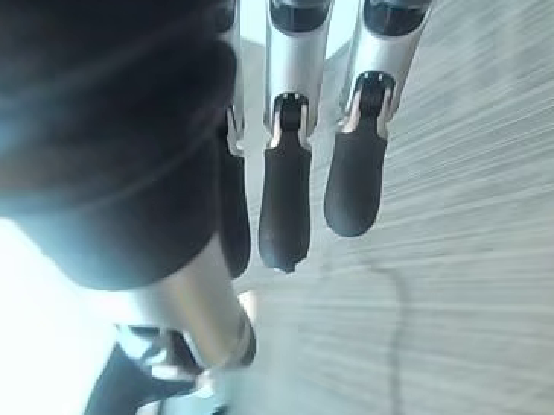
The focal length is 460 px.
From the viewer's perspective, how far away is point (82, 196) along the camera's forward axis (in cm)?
7.4

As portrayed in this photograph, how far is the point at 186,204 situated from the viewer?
0.08 metres

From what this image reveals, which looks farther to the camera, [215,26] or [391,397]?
[391,397]

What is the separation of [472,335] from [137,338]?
2.804 feet

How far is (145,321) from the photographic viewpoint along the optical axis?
0.10 m

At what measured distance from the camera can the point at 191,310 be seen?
0.10m

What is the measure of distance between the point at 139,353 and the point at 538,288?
78.3 cm

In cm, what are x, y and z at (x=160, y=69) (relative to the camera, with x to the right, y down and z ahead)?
(-1.6, -1.8, 6.1)

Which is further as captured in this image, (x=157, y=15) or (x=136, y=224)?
(x=136, y=224)

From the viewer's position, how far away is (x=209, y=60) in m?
0.07

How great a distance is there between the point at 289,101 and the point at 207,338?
0.242 feet

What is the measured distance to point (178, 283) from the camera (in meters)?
0.09

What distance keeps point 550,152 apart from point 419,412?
21.36 inches

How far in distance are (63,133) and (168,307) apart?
47 millimetres

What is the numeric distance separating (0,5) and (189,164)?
34 mm

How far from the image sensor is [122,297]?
93mm

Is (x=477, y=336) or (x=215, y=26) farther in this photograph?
(x=477, y=336)

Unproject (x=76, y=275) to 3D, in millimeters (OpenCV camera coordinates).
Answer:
(-40, 14, 89)

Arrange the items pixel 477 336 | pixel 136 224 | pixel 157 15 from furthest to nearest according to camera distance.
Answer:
pixel 477 336 > pixel 136 224 > pixel 157 15

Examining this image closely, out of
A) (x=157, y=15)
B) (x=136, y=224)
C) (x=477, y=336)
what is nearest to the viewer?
(x=157, y=15)

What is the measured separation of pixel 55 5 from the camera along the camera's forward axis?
5.1 cm

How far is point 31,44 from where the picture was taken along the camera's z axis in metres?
0.05

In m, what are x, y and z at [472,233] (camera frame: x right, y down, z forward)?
(0.356, 0.049, 0.884)
